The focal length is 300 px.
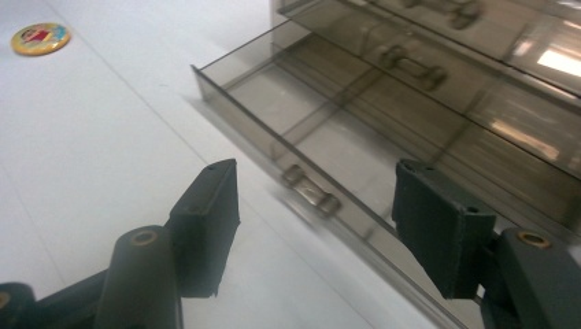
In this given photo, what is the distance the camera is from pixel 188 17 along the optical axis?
28.7cm

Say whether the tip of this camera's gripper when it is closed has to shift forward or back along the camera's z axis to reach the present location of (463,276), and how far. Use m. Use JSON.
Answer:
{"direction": "back", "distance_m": 0.041}

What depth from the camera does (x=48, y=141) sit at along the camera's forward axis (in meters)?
0.197

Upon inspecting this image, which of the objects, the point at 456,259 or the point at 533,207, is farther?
the point at 533,207

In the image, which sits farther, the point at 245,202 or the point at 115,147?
the point at 115,147

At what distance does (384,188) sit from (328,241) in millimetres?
49

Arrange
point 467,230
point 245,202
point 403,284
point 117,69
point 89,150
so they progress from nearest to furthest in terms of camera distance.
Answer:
point 467,230 → point 403,284 → point 245,202 → point 89,150 → point 117,69

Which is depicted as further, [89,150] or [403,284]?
[89,150]

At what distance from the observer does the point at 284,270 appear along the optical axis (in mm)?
150

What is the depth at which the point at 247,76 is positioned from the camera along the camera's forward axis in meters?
0.237

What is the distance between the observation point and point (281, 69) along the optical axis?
242 millimetres

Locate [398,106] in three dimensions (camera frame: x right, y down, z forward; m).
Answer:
(0.077, -0.041, 0.213)

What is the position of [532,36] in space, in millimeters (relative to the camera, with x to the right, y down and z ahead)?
(99, -52, 121)

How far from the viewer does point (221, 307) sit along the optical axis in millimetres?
140

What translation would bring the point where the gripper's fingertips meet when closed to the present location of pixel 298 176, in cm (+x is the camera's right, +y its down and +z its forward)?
(-0.5, 0.0, 4.7)

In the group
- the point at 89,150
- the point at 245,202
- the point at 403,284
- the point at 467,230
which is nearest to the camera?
the point at 467,230

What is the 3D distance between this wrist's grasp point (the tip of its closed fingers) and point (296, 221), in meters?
0.059

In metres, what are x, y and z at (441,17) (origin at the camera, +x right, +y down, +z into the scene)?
(0.072, -0.069, 0.139)

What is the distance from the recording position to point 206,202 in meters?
0.074

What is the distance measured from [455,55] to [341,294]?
129 millimetres

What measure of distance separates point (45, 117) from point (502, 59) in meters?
0.280

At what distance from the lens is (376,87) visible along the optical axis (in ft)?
0.733

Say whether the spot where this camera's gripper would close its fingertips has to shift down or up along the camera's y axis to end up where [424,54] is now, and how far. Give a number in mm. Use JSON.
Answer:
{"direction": "up", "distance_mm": 65}

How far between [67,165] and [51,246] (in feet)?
0.176

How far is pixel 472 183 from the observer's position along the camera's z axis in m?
0.177

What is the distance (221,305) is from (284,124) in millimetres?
119

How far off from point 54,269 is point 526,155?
0.271 meters
